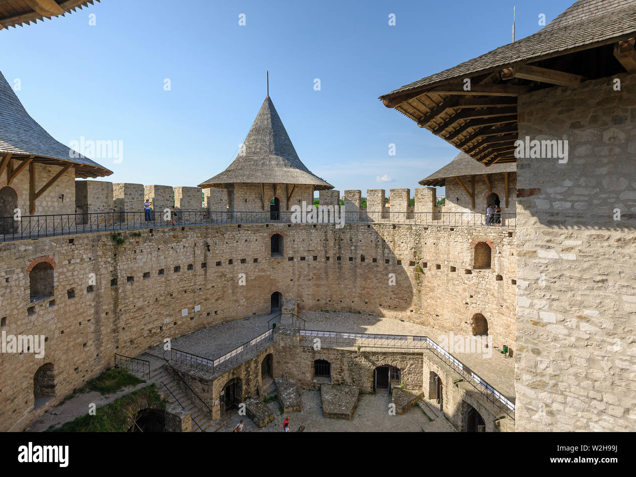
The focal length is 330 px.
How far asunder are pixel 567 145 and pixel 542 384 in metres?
3.42

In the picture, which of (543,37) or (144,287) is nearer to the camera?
(543,37)

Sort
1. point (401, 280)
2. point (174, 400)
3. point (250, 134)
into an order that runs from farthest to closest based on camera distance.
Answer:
1. point (250, 134)
2. point (401, 280)
3. point (174, 400)

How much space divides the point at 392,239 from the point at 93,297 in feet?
44.2

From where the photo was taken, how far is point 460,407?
11.5 metres

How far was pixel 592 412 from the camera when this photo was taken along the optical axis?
446 cm

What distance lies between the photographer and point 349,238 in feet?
60.4

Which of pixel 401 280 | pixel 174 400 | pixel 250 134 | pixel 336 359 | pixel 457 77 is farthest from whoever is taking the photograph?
pixel 250 134

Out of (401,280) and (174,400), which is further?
(401,280)

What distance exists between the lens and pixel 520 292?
16.1 ft

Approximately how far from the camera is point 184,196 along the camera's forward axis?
1555 cm

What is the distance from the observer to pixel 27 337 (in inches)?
362

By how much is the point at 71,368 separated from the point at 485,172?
17.4 meters

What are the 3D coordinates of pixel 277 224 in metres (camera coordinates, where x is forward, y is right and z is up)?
(18.11, -2.23, 0.80)

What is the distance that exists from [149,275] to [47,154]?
5.85m

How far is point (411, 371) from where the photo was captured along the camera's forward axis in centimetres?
1407

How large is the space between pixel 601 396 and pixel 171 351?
13746 millimetres

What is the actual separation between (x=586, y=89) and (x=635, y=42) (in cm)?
66

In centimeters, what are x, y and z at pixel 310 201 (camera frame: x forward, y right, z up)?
(1969, -48, 221)

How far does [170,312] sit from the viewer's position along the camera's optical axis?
14.5 m

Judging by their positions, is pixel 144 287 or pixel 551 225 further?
pixel 144 287

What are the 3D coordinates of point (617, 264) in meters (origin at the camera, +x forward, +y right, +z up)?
(4.32, 3.92, -0.35)

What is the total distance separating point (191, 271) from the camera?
1539cm
